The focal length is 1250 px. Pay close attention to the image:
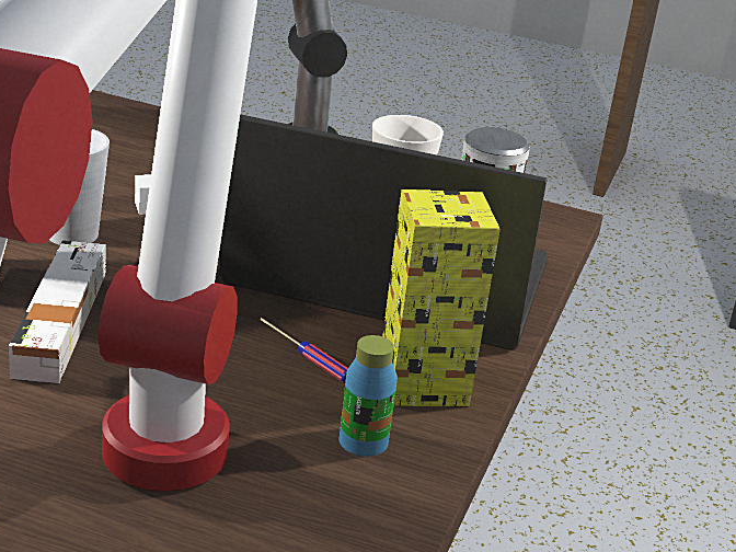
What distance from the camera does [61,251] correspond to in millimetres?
1229

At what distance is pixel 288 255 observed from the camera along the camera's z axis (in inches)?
48.46

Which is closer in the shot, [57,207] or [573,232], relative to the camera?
[57,207]

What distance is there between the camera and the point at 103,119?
5.297ft

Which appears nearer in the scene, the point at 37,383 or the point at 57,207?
the point at 57,207

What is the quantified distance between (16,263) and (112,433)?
0.353 meters

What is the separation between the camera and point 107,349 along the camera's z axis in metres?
0.941

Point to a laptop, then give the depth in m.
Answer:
[345,220], 1.185 m

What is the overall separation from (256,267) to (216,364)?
0.303 m

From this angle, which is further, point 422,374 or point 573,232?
point 573,232

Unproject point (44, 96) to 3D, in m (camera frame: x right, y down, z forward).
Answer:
(-0.129, -0.071, 0.497)

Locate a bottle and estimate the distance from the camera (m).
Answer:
(369, 398), 1.020 m

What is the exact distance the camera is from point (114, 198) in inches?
55.91

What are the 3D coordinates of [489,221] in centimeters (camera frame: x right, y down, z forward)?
(10.2, -4.6, 104.9)

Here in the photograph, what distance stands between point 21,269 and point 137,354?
0.374 metres

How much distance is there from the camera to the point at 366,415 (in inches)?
40.51

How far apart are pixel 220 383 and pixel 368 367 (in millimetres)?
171

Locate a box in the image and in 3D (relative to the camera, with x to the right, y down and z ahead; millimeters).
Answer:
[57,313], at (-281, 34, 1128)

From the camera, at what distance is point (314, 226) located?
1200 mm

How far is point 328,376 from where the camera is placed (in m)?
1.149
